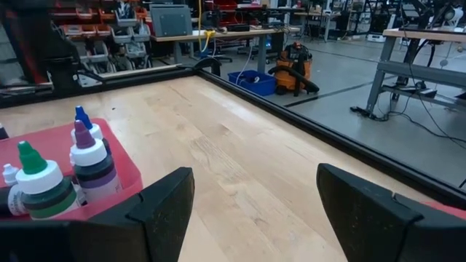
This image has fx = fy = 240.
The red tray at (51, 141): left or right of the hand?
left
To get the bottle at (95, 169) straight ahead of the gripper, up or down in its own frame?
down
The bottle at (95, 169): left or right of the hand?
left
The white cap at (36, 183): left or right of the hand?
left
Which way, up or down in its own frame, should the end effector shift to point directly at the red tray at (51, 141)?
down
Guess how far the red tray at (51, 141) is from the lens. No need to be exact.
0.30 meters
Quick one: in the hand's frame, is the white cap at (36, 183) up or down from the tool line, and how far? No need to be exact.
0.04 meters down
